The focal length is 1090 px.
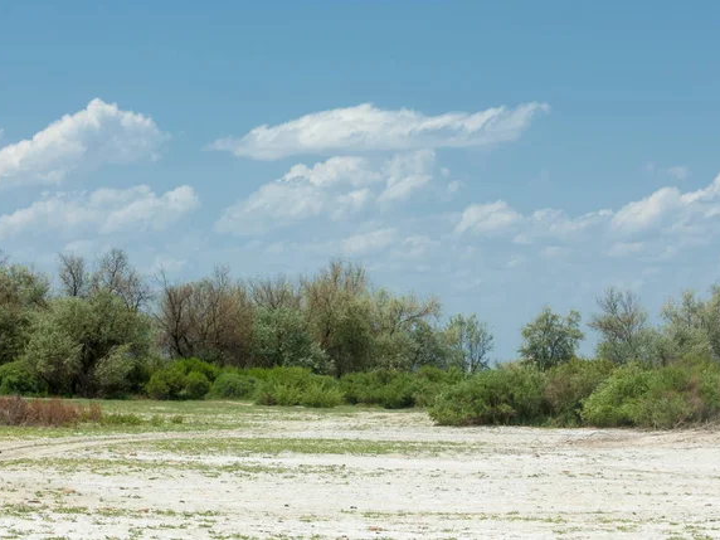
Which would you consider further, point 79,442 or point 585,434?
point 585,434

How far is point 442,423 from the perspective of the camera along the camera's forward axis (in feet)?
137

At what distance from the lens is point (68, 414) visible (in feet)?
120

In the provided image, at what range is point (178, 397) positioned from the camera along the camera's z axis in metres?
59.6

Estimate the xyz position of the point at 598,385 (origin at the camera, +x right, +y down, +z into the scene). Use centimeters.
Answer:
(895, 434, 4093)

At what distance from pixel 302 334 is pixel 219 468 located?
52.8 m

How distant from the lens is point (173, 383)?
5927 cm

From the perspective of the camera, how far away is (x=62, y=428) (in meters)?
35.1

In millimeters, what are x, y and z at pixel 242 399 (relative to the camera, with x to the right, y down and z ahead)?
(-6289, 6929, 58405)

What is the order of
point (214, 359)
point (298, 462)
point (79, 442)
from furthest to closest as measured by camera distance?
point (214, 359), point (79, 442), point (298, 462)

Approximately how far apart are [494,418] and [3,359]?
38.9m

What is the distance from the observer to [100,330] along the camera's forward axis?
60.8 metres

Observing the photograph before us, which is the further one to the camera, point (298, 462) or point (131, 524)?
point (298, 462)

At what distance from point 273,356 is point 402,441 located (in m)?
43.7

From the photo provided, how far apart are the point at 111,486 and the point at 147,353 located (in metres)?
44.0

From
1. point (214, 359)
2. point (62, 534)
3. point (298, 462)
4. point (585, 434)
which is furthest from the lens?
point (214, 359)

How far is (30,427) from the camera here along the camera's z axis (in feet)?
114

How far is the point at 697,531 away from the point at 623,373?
2659 centimetres

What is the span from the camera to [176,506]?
55.9 feet

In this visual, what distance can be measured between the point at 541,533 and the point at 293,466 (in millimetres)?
10523

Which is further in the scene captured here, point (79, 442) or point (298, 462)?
point (79, 442)

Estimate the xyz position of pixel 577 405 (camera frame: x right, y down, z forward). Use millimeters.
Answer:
(8274, 5181, 41587)

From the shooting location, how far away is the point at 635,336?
77.8 meters
